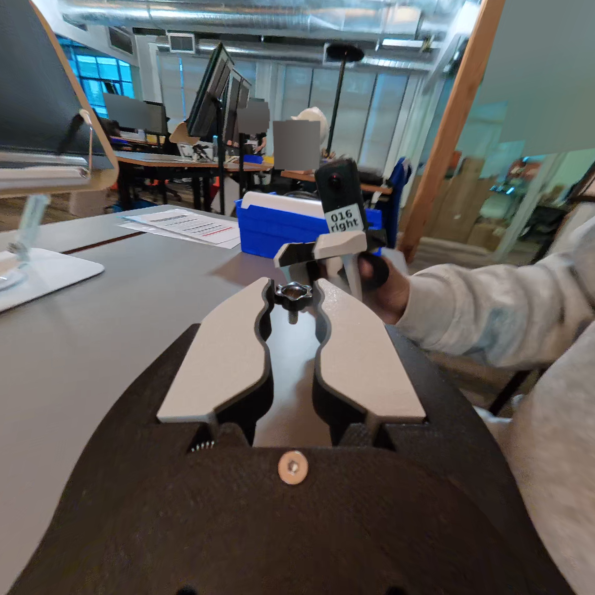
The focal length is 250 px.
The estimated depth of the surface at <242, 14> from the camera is 4.2 metres.
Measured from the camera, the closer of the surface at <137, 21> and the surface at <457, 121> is the surface at <457, 121>.
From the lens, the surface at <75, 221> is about 0.6 metres away.
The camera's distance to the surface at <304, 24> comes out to 4.2 metres.
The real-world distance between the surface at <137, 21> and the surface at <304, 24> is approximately 3.3 metres.
